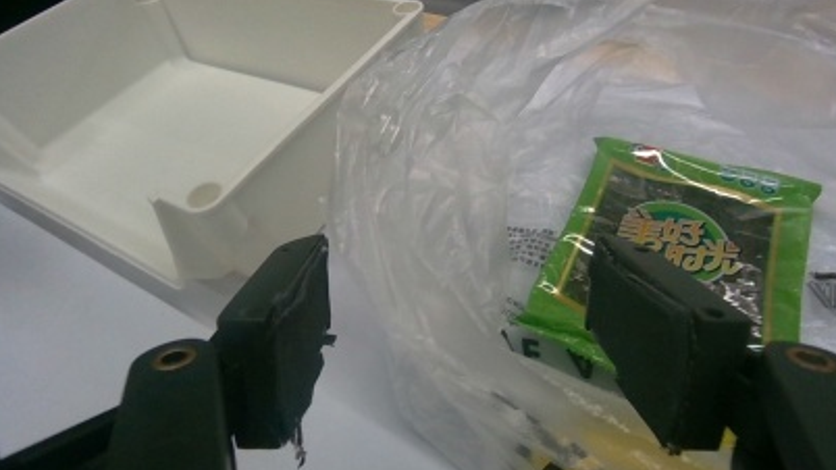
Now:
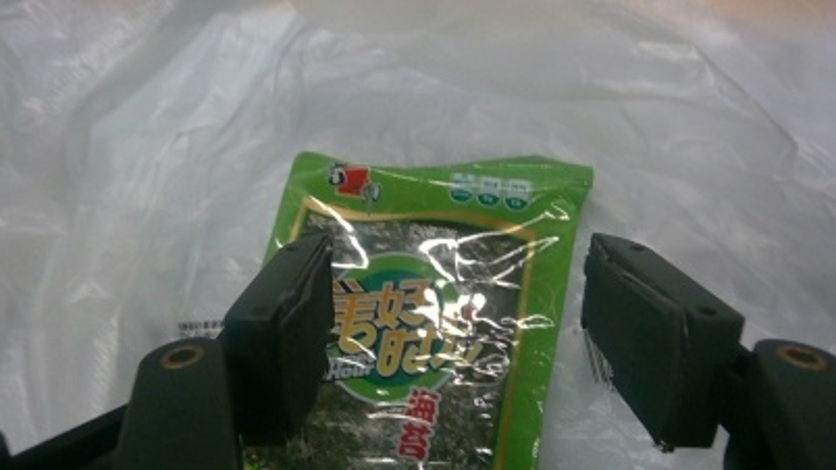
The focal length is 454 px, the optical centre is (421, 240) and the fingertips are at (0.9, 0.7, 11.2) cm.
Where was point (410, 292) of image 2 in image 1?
[687, 226]
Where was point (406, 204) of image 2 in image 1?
[686, 176]
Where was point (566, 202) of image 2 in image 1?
[805, 197]
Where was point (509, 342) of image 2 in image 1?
[763, 268]
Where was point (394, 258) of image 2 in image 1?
[675, 205]
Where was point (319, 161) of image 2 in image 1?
[620, 141]
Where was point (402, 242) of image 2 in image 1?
[682, 197]
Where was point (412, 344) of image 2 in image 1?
[689, 255]
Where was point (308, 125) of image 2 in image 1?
[600, 121]
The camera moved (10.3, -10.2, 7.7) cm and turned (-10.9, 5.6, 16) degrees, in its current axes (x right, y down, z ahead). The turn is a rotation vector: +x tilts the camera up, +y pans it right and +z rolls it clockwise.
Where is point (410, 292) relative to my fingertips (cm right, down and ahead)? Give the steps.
In image 1: (687, 226)
Lens distortion: small
Without the rotation = (687, 226) rotated by (10.9, -5.6, -16) degrees = (614, 75)
Shift in y = 75 - 292 = -217 px
Pixels from centre = 75 - 240 = -165 px
Depth = (focal length * move down - pixels from centre * move ahead) / shift = (454 * (-10.2) - (-165) * 7.7) / (-217) = (-4630.8 - (-1270.5)) / (-217) = -3360.3 / (-217) = 15.5 cm
Right of the camera = (x - centre x) * depth / focal length = (410 - 421) * 15.5 / 454 = -0.4 cm
Down from the camera = (y - centre y) * depth / focal length = (292 - 240) * 15.5 / 454 = 1.8 cm
Offset = (right, down, depth) - fingertips = (-0.4, 1.8, 15.5) - (0.9, 0.7, 11.2) = (-1.3, 1.1, 4.3) cm
Between the fingers? no
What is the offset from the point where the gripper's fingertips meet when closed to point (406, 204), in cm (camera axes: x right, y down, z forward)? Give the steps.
In image 1: (686, 176)
Lens distortion: small
Without the rotation = (686, 176) rotated by (10.9, -5.6, -16) degrees = (604, 24)
Shift in x = 604 - 406 = 198 px
Pixels from centre = 604 - 421 = 183 px
Depth = (focal length * move right - pixels from centre * move ahead) / shift = (454 * 10.3 - 183 * 7.7) / 198 = (4676.2 - 1409.1) / 198 = 3267.1 / 198 = 16.5 cm
Right of the camera = (x - centre x) * depth / focal length = (406 - 421) * 16.5 / 454 = -0.5 cm
Down from the camera = (y - centre y) * depth / focal length = (204 - 240) * 16.5 / 454 = -1.3 cm
Offset = (right, down, depth) - fingertips = (-0.5, -1.3, 16.5) - (0.9, 0.7, 11.2) = (-1.4, -2.0, 5.3) cm
Between the fingers? no
